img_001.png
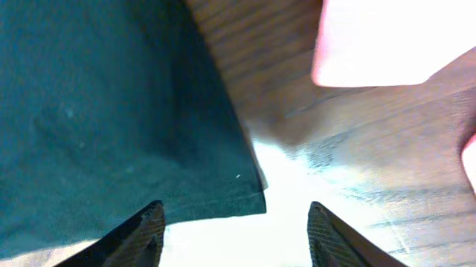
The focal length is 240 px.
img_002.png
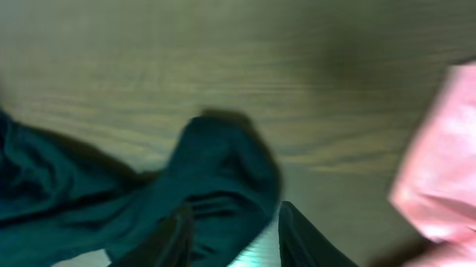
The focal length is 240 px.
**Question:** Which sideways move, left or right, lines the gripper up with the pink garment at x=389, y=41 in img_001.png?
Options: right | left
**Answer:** right

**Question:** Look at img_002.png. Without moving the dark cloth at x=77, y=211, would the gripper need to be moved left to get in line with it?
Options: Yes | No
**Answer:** Yes

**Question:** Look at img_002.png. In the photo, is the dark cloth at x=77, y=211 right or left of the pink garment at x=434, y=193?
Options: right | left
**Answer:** left

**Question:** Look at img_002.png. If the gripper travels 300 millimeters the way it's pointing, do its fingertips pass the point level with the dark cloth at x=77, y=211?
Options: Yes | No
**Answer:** Yes

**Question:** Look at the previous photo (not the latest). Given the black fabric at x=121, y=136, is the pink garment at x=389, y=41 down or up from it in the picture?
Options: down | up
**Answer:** up

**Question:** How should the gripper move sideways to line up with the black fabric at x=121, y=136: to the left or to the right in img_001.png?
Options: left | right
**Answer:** left

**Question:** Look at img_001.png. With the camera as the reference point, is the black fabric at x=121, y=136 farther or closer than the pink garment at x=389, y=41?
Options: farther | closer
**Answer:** farther

